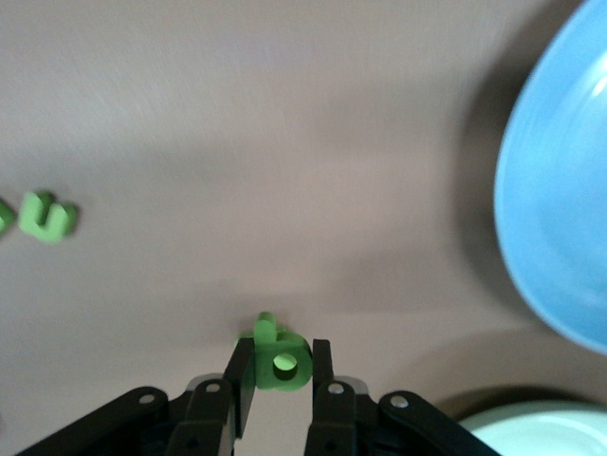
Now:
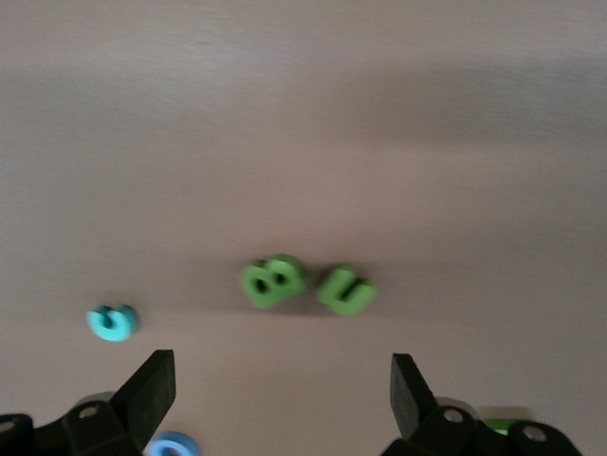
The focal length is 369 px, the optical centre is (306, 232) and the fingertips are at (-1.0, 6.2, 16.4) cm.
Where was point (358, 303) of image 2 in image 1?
[57, 225]
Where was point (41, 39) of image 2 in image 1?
out of view
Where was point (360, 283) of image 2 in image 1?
[53, 206]
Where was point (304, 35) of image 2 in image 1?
out of view
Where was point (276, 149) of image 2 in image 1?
out of view
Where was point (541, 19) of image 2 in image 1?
out of view
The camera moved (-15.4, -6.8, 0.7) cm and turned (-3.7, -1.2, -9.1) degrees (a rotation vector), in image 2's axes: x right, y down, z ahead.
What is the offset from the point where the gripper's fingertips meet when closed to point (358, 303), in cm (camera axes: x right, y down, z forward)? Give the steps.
Same point in image 1: (57, 225)
Lens distortion: small
Corrected for the turn = (57, 225) rotated by (3.7, 1.2, 9.1) degrees = (73, 163)
Parallax in x = 73 - 358 = -285 px
Pixels from centre = 73 - 306 = -233 px
Depth = (focal length · move right - pixels from centre · move ahead) / parallax = (369 · (-15.4) - (-233) · 0.7) / (-285) = (-5682.6 - (-163.1)) / (-285) = -5519.5 / (-285) = 19.4 cm
Right of the camera = (x - centre x) · depth / focal length = (358 - 306) · 19.4 / 369 = 2.7 cm
Down from the camera = (y - centre y) · depth / focal length = (303 - 232) · 19.4 / 369 = 3.7 cm
From the fingertips = (right, down, depth) - fingertips = (2.7, 3.7, 19.4) - (-1.0, 6.2, 16.4) = (3.7, -2.5, 3.0) cm
Between the fingers? no
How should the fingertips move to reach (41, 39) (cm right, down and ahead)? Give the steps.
Same point in image 1: out of view, so can't triangulate
Depth ≈ 17.3 cm
Right of the camera ≈ -12.6 cm
Down from the camera ≈ -9.1 cm
From the fingertips = (right, down, depth) - fingertips = (-12.6, -9.1, 17.3) - (-1.0, 6.2, 16.4) = (-11.6, -15.3, 0.9) cm
Between the fingers? no
